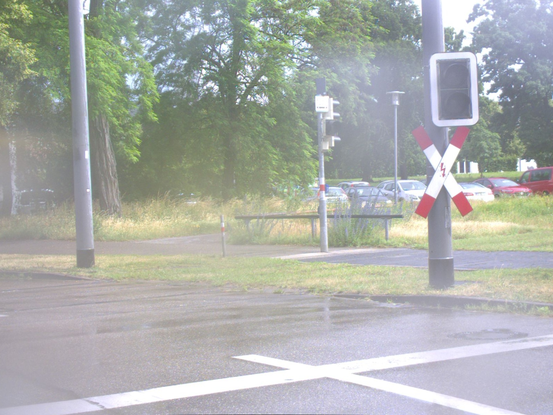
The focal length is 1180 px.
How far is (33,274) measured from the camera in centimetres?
2202

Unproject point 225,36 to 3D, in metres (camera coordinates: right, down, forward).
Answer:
(-1.93, -6.38, 44.54)

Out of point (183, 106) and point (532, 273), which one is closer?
point (532, 273)

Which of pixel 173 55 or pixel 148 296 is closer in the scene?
pixel 148 296

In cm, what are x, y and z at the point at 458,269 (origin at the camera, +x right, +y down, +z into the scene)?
(321, 109, 2096)

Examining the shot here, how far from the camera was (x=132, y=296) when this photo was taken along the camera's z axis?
17.2 meters

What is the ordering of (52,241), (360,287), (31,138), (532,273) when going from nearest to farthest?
(360,287)
(532,273)
(52,241)
(31,138)

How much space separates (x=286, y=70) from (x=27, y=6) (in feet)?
47.8

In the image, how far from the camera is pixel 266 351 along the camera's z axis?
10.9 meters

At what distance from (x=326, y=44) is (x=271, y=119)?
4.81 m

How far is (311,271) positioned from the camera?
21547mm

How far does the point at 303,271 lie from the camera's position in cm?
2107

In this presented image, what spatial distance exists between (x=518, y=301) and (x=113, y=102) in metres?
19.5

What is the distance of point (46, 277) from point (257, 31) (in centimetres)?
2003

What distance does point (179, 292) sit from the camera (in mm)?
17681

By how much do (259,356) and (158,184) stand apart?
36029 mm

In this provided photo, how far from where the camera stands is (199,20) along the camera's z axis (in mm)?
44887

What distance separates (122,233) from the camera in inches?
1303

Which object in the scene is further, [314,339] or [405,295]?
[405,295]

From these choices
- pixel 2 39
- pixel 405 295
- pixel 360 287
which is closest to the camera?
pixel 405 295

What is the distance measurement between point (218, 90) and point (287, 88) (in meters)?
4.77

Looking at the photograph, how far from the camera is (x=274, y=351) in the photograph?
436 inches

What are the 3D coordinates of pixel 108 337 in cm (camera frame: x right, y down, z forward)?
(-178, 137, 1254)
